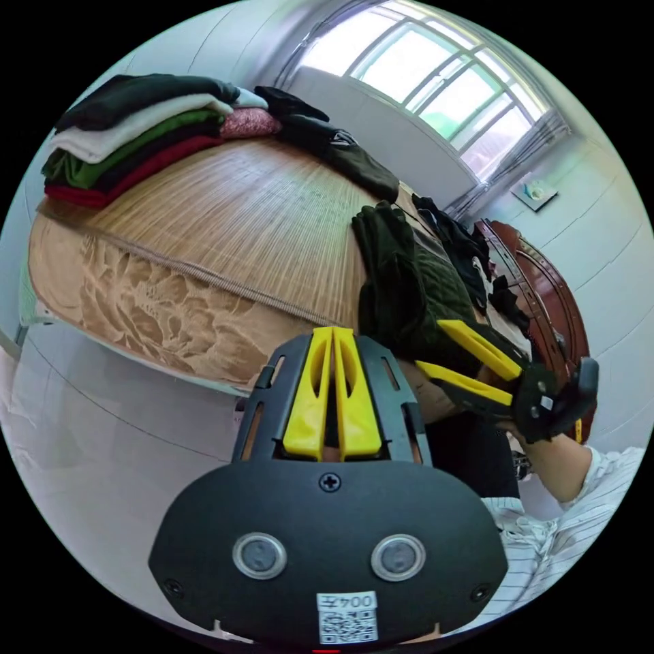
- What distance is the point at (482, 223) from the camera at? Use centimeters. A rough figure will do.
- 183 cm.
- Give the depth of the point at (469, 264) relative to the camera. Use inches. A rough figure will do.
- 35 in.
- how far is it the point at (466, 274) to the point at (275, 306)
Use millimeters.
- 1014 mm.
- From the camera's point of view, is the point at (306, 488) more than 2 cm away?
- Yes.
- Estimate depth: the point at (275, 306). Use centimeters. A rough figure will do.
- 24 cm.
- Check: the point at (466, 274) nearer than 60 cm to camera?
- No.
